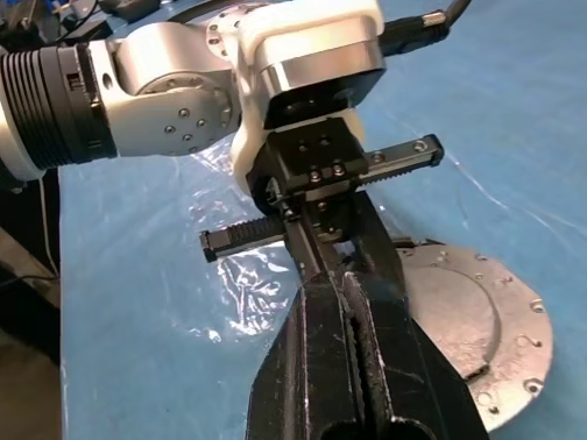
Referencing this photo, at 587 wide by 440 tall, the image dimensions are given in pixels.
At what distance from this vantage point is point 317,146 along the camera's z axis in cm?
19.1

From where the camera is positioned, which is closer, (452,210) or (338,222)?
(338,222)

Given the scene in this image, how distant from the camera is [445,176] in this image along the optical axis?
311 mm

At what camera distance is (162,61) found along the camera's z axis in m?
0.22

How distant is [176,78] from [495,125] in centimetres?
23.4

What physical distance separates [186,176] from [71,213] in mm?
133

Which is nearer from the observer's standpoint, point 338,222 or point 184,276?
point 338,222

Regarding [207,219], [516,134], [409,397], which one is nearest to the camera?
[409,397]

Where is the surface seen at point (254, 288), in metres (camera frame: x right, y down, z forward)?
(-0.025, 0.045, 0.299)

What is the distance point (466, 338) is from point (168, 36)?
0.19 metres

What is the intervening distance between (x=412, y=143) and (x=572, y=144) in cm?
15.0

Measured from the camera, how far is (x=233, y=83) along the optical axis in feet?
0.75

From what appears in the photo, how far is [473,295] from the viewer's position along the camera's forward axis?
195 mm

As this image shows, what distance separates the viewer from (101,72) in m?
0.22

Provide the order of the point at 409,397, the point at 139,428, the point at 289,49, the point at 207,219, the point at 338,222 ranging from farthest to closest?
the point at 207,219, the point at 139,428, the point at 338,222, the point at 289,49, the point at 409,397

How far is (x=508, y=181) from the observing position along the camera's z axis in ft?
0.95

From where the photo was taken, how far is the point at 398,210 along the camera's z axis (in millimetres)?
301

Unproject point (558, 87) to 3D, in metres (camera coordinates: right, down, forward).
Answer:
(0.198, -0.098, 0.347)

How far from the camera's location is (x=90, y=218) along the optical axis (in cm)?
44.0

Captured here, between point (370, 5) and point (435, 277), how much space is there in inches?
4.58

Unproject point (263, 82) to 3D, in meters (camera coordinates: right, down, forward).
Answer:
(-0.010, -0.048, 0.163)

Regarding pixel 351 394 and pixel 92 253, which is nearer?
pixel 351 394

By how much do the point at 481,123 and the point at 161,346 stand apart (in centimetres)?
27.5
